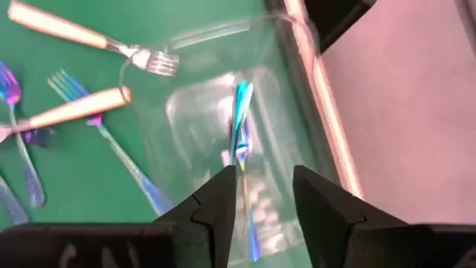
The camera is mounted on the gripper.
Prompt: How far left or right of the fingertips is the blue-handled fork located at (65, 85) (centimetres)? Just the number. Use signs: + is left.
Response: 22.6

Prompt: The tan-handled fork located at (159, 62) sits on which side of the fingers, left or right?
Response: left

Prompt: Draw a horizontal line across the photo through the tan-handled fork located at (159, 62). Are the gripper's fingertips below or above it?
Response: below

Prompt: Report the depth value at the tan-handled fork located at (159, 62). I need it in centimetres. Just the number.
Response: 30.5

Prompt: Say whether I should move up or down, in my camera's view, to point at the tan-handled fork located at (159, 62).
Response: up

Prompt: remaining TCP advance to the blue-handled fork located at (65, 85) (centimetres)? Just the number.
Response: 20.3

